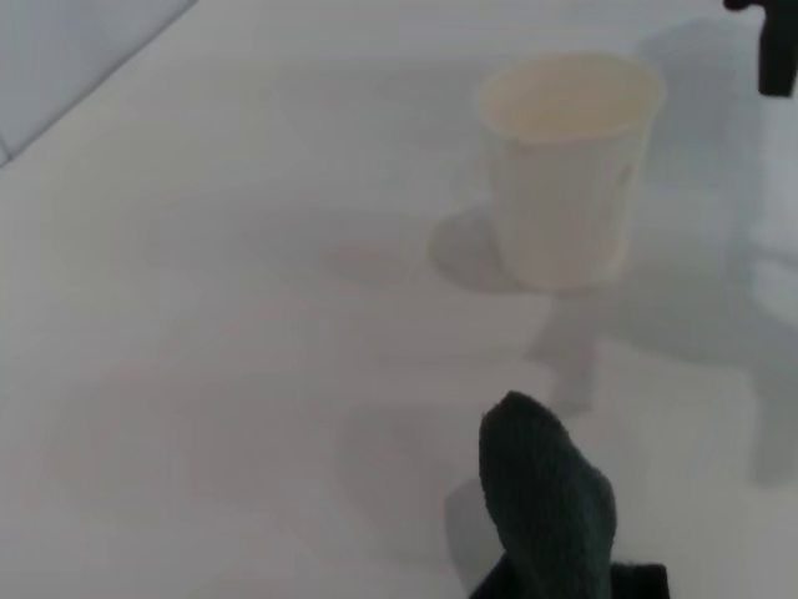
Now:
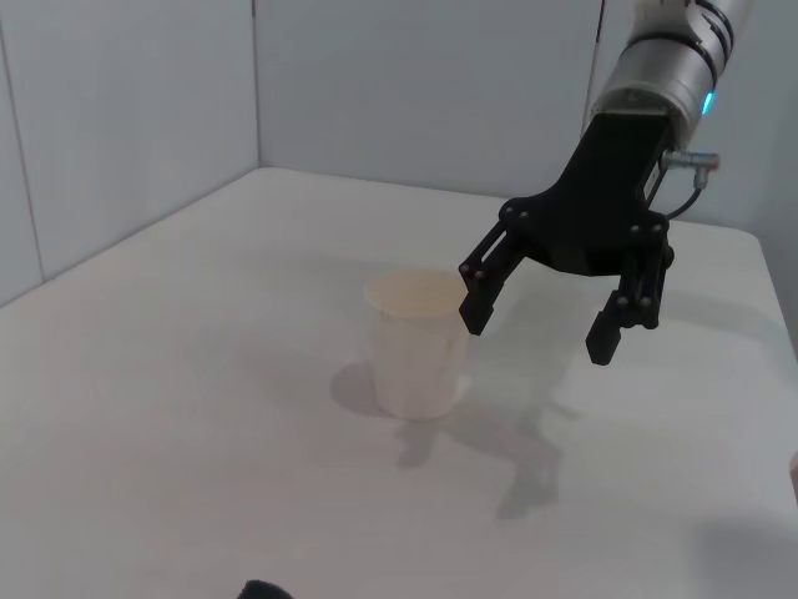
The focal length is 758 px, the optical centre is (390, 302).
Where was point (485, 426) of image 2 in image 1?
[677, 284]
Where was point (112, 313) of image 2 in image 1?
[106, 191]
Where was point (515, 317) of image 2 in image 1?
[664, 104]
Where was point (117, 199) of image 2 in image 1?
[79, 25]
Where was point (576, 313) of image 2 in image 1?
[748, 84]
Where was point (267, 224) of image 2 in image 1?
[284, 27]
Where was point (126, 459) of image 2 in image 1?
[165, 422]
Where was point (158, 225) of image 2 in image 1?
[144, 53]
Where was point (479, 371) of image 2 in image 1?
[639, 196]
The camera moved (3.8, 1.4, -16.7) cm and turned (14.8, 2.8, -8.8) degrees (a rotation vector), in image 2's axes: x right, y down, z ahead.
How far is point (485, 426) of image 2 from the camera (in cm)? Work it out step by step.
In image 1: (677, 284)
Lens distortion: small
With the camera's turn undone = (677, 284) rotated by (-14.8, -2.8, 8.8) degrees = (629, 524)
Disparity in x = 629 − 485 = 144 px
Pixels from centre = 629 − 390 = 239 px
Depth = (focal length × move right − pixels from centre × move ahead) ÷ disparity = (758 × 3.8 − 239 × (-16.7)) ÷ 144 = (2880.4 − (-3991.3)) ÷ 144 = 6871.7 ÷ 144 = 47.7 cm
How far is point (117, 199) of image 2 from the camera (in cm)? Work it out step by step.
In image 1: (79, 25)
Lens distortion: small
With the camera's turn undone = (79, 25) rotated by (-14.8, -2.8, 8.8) degrees = (86, 184)
Disparity in x = 86 − 117 = -31 px
Pixels from centre = 86 − 390 = -304 px
Depth = (focal length × move right − pixels from centre × move ahead) ÷ disparity = (758 × 3.8 − (-304) × (-16.7)) ÷ (-31) = (2880.4 − 5076.8) ÷ (-31) = -2196.4 ÷ (-31) = 70.9 cm
